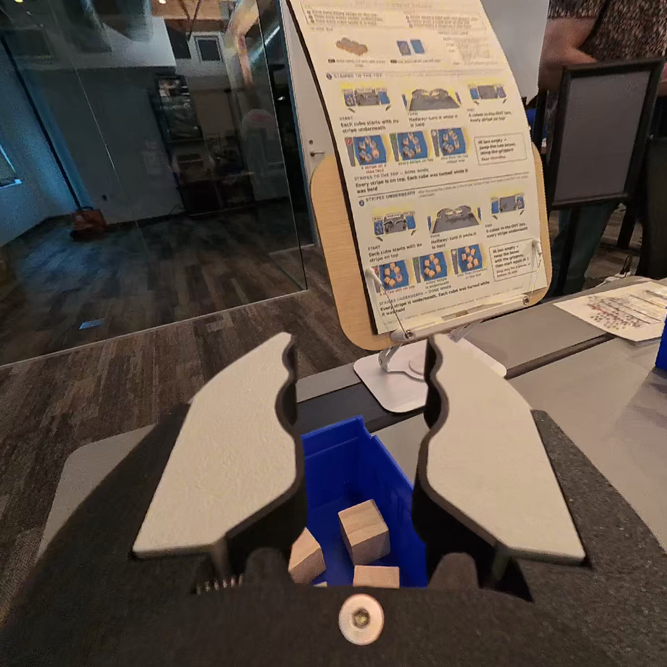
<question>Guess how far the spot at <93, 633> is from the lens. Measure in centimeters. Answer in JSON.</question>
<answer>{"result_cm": 5}</answer>
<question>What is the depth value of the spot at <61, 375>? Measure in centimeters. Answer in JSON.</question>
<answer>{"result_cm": 230}</answer>
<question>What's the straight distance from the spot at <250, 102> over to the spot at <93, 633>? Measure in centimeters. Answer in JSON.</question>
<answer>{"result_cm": 547}</answer>
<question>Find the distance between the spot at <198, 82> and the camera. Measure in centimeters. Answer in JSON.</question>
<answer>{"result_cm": 534}</answer>
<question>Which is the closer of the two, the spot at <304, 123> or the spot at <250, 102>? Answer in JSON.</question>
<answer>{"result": "spot at <304, 123>"}</answer>
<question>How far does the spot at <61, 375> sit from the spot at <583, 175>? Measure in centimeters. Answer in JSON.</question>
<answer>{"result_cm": 269}</answer>
